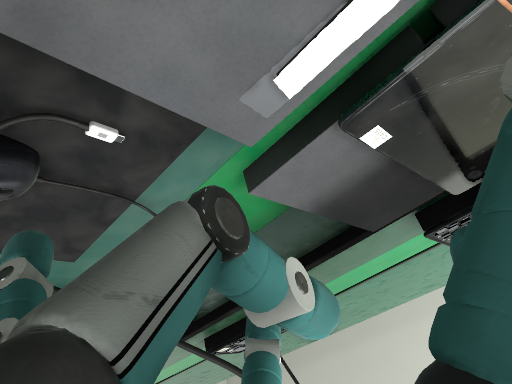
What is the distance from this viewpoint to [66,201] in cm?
33.6

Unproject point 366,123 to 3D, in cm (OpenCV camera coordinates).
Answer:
(8.6, -5.4, 29.1)

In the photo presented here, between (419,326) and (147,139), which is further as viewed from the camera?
(419,326)

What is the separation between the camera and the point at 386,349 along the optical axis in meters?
2.04

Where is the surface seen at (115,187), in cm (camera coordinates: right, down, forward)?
(-12.7, -0.4, 33.6)

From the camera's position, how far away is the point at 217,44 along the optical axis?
0.21 metres

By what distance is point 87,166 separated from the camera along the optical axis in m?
0.30

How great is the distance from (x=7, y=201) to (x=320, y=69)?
279mm

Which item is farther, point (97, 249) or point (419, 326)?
point (419, 326)

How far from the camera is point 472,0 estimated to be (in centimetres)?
23.5

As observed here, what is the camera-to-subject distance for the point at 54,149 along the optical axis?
0.924ft

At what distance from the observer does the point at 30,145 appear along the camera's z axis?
0.896 ft

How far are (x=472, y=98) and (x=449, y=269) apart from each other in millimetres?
694

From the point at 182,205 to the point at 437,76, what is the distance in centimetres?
25.0

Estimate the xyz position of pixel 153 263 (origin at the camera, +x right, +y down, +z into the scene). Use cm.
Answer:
(-1.7, 1.2, 6.0)

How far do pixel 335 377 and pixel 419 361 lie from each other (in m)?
0.53

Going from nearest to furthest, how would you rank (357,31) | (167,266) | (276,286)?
(167,266)
(276,286)
(357,31)

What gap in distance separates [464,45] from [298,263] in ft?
0.72

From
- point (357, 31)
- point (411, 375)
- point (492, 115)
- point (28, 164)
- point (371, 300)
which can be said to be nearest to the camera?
point (357, 31)

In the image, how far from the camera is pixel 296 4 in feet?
0.67

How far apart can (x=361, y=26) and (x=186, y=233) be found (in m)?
0.20

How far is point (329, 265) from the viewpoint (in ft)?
2.15

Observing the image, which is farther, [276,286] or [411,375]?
[411,375]
